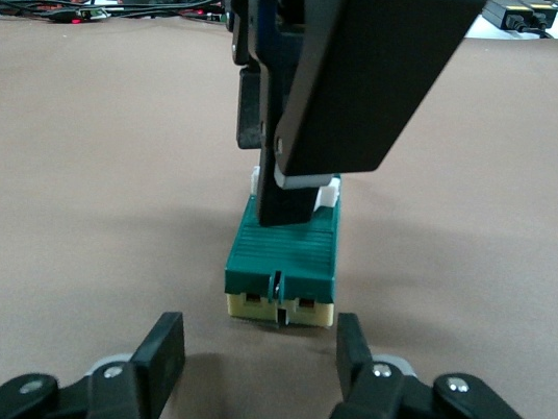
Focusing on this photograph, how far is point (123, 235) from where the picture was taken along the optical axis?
0.712 feet

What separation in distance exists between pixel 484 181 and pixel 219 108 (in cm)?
22.0

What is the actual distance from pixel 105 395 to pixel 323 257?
3.41 inches

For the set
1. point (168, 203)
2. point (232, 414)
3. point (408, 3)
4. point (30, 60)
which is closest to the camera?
point (408, 3)

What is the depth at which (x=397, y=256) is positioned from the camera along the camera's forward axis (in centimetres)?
20.0

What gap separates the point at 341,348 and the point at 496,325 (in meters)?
0.07

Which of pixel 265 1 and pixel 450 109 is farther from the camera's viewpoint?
pixel 450 109

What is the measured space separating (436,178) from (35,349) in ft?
0.76

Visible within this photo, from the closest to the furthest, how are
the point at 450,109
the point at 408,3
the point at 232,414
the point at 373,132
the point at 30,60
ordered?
the point at 408,3
the point at 373,132
the point at 232,414
the point at 450,109
the point at 30,60

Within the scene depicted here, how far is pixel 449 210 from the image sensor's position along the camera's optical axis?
23.1 cm

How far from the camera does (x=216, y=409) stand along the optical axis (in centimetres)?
14.1

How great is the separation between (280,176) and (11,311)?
0.13 m

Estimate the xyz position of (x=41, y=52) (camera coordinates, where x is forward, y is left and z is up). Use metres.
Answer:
(0.493, 0.289, 0.191)

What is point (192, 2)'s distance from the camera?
67.9cm

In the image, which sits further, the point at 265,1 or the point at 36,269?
the point at 36,269

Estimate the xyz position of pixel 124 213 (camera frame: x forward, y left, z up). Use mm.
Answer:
(232, 88, -2)

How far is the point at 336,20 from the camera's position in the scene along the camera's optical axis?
3.34 inches

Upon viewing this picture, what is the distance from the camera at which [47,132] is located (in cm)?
31.6

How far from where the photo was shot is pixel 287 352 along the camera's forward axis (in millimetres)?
158

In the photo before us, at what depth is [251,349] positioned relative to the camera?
160mm

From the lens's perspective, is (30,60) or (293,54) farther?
(30,60)

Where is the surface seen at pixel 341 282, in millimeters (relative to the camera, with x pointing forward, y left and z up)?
(187, -29, -34)

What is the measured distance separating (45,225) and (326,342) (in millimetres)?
166
